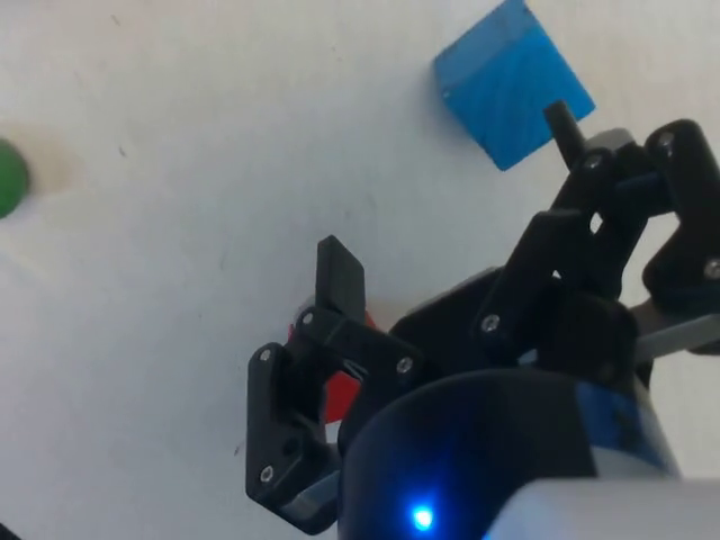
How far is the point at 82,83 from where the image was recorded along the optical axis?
0.344 metres

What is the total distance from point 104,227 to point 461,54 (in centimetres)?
22.2

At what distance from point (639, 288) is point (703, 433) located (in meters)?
0.160

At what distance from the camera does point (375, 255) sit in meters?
0.409

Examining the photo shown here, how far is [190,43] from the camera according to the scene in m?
0.332

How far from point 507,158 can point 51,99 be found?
22.9 cm

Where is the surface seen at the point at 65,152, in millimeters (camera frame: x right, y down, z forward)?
(-157, -69, 367)

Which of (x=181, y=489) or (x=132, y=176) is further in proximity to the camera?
(x=181, y=489)

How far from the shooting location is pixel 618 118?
0.357 metres

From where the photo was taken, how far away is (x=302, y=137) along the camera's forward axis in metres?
0.362

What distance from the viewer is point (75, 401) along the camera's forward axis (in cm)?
48.3

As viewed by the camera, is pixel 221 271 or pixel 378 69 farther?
pixel 221 271

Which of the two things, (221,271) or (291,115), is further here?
(221,271)

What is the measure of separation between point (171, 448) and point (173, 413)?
3.9cm

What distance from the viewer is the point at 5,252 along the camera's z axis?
406 millimetres

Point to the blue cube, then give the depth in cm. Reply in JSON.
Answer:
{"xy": [512, 82], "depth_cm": 29.3}

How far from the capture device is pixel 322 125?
358mm

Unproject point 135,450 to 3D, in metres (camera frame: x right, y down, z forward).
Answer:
(-0.170, 0.126, 0.516)
